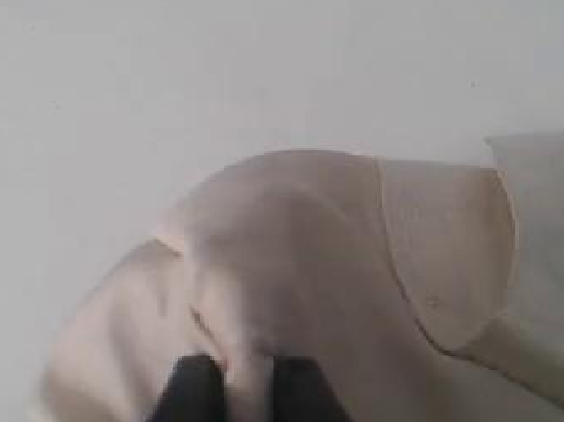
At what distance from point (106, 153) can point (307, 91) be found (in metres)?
0.08

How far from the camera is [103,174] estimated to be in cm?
29.1

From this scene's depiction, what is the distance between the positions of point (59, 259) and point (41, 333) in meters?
0.03

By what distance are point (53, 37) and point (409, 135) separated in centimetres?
14.5

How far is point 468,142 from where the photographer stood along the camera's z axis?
315 millimetres

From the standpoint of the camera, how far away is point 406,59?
336 millimetres

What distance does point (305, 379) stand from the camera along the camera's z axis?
0.353ft

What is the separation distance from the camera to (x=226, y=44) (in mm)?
332

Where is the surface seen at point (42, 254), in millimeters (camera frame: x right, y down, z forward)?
(-79, 15, 271)

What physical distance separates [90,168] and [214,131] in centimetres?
4.8

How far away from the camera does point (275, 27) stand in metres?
0.34

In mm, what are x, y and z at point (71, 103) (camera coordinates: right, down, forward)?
(-79, -40, 307)

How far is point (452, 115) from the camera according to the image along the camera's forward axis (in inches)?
12.67

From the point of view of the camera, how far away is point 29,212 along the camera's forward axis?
0.916 ft

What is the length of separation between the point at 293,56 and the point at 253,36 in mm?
19

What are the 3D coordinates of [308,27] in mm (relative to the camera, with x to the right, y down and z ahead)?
(11, -76, 342)

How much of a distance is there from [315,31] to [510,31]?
0.08 meters

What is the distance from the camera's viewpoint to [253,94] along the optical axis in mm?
318
